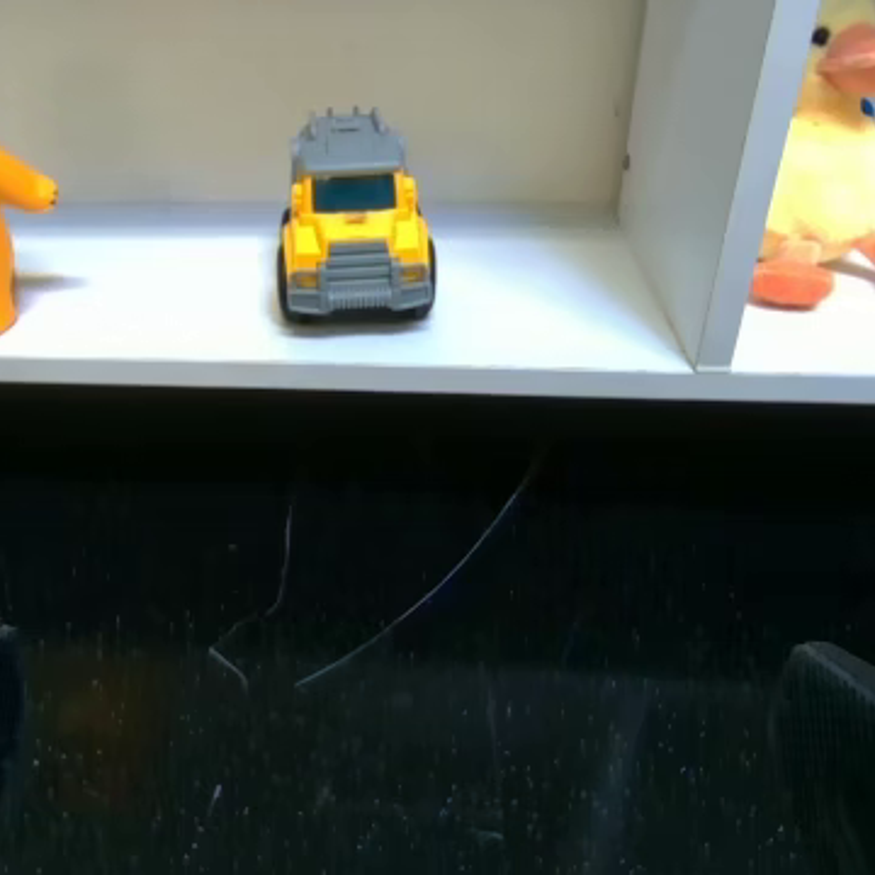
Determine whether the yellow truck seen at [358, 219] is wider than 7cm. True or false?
False.
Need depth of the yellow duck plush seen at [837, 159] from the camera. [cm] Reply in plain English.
Roughly 32.3cm.
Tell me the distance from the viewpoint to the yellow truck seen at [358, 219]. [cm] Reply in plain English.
The depth is 30.1cm.
